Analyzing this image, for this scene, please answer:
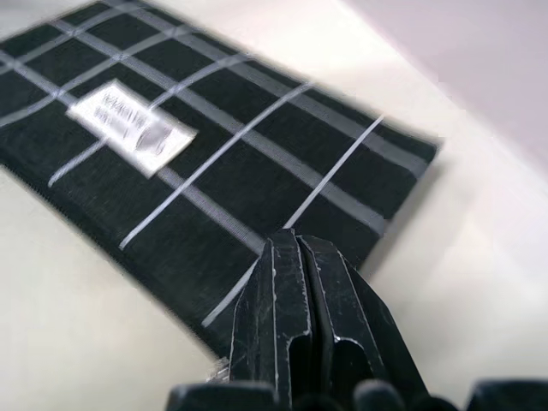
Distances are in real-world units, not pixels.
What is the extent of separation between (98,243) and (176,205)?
29 millimetres

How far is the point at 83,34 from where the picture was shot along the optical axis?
172mm

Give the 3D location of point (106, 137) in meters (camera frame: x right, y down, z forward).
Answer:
(-0.066, -0.027, 0.134)

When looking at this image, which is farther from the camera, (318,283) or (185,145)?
(185,145)

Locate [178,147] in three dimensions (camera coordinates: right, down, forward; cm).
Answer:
(-3.6, -2.3, 13.3)

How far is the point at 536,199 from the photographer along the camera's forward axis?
171mm

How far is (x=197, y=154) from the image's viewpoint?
13.2 cm

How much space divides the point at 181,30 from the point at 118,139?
0.282ft

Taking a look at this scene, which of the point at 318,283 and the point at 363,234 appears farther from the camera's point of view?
the point at 363,234

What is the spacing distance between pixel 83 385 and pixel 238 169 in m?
0.090

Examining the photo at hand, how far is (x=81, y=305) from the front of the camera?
0.123 meters

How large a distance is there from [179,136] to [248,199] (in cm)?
4.1

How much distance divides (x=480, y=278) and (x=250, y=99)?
12.7cm

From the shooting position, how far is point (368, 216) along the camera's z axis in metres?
0.125

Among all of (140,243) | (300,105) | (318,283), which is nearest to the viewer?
(318,283)

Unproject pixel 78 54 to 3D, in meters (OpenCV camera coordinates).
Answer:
(-0.094, -0.074, 0.163)

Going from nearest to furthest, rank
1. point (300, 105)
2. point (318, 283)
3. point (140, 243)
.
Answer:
1. point (318, 283)
2. point (140, 243)
3. point (300, 105)

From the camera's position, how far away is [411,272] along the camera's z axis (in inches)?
5.54

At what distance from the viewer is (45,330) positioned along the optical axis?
116 millimetres

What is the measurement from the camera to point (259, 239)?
115 mm

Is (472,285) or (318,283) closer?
(318,283)

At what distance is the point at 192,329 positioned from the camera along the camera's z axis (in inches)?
3.99

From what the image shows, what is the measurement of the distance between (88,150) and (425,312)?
147mm
